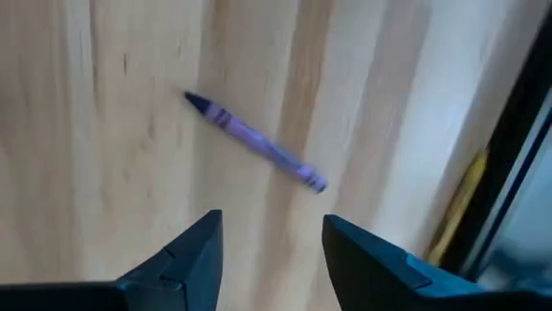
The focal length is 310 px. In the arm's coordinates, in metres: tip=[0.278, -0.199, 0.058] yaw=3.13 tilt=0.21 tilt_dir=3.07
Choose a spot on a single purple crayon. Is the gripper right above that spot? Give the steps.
Single purple crayon: at (255, 142)
Going straight down, the gripper lands at: (245, 162)
Error right in the image ~ 0.005 m
Error up in the image ~ 0.012 m
Image right, in the arm's axes = (cos(yaw), sin(yaw)) = (cos(3.13), sin(3.13)) = (-1.000, 0.012)
Image up, in the arm's axes = (-sin(yaw), cos(yaw)) = (-0.012, -1.000)
Move = error right * image right + error up * image up = 0.005 * (-1.000, 0.012) + 0.012 * (-0.012, -1.000) = (-0.005, -0.012) m
Target = tip + move = (0.278, -0.199) + (-0.005, -0.012) = (0.273, -0.211) m
Length of the move = sqrt((-0.005)**2 + (-0.012)**2) = 0.013 m
Lined up (within 0.02 m)? 0.013 < 0.02, so yes
